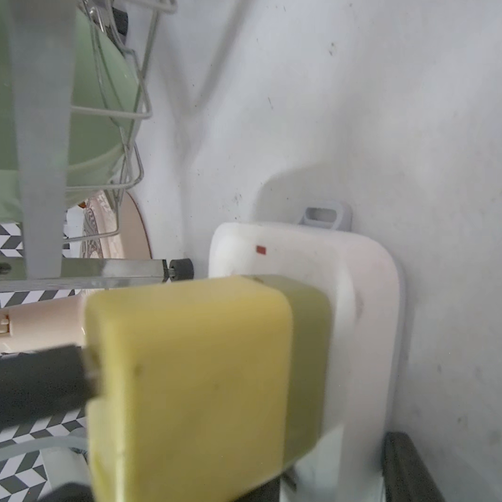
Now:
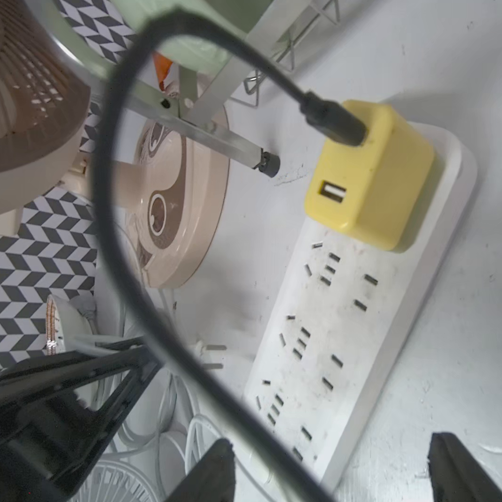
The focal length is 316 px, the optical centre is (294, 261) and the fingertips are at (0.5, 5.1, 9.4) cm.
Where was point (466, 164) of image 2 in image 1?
[366, 277]
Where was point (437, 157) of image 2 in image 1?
[311, 296]
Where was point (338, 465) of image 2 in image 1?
out of view
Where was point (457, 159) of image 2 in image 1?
[346, 282]
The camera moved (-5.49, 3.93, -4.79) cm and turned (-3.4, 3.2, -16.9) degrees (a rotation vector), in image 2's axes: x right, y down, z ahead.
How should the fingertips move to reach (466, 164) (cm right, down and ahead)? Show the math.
Match in image 1: (366, 277)
Lens distortion: small
Without the rotation = (366, 277) rotated by (3.4, -3.2, 16.9) degrees = (343, 276)
Disparity in x = 343 - 466 = -123 px
Pixels from centre = 343 - 294 = 49 px
Depth = (focal length * move right - pixels from centre * move ahead) / disparity = (316 * (-5.49) - 49 * (-4.79)) / (-123) = (-1734.84 - (-234.71)) / (-123) = -1500.13 / (-123) = 12.2 cm
Right of the camera: about 6.6 cm
Down from the camera: about -3.5 cm
From the fingertips = (right, down, depth) - fingertips = (6.6, -3.5, 12.2) - (0.5, 5.1, 9.4) = (6.1, -8.6, 2.8) cm
Between the fingers? no
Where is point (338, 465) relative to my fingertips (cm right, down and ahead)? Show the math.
Match in image 1: out of view, so can't triangulate
Depth by eye: about 15.6 cm
Right of the camera: about 2.1 cm
Down from the camera: about 9.4 cm
From the fingertips = (right, down, depth) - fingertips = (2.1, 9.4, 15.6) - (0.5, 5.1, 9.4) = (1.6, 4.3, 6.2) cm
Between the fingers? no
